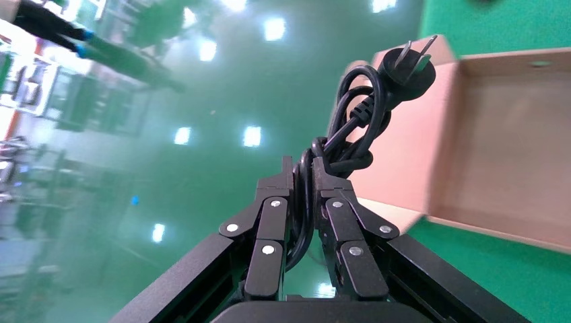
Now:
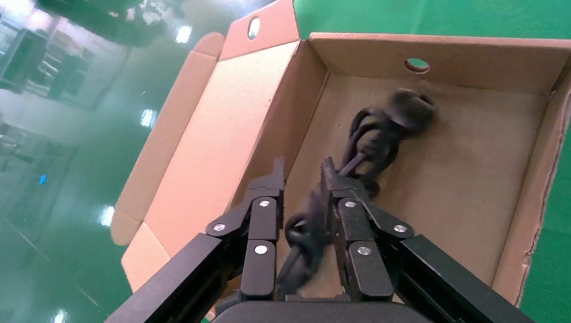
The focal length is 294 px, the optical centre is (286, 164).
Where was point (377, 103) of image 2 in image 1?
[514, 94]
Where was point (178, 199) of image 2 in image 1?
[375, 176]
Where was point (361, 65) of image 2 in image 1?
[500, 72]
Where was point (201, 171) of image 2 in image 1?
[391, 155]
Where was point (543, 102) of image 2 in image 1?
out of view
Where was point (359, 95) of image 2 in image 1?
[498, 90]
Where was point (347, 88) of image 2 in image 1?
[487, 87]
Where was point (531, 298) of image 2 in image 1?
out of view
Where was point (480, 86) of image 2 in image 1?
out of view
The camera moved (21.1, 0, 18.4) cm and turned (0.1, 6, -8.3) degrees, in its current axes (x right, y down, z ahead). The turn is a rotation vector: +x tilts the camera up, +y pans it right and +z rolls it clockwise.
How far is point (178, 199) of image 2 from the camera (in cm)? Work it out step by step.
In image 1: (375, 176)
Lens distortion: small
With the camera's turn undone = (375, 176) rotated by (-0.1, -6, 8.3) degrees = (340, 186)
Shift in x = 340 - 178 = 162 px
Pixels from centre = 340 - 286 = 54 px
Depth = (focal length × move right - pixels from centre × move ahead) / shift = (294 × 21.1 - 54 × 18.4) / 162 = (6203.4 - 993.6) / 162 = 5209.8 / 162 = 32.2 cm
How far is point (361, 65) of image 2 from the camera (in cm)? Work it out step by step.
In image 1: (500, 72)
Lens distortion: small
With the camera's turn undone = (500, 72) rotated by (-0.1, -6, 8.3) degrees = (466, 106)
Shift in x = 466 - 361 = 105 px
Pixels from centre = 466 - 286 = 180 px
Depth = (focal length × move right - pixels from centre × move ahead) / shift = (294 × 21.1 - 180 × 18.4) / 105 = (6203.4 - 3312) / 105 = 2891.4 / 105 = 27.5 cm
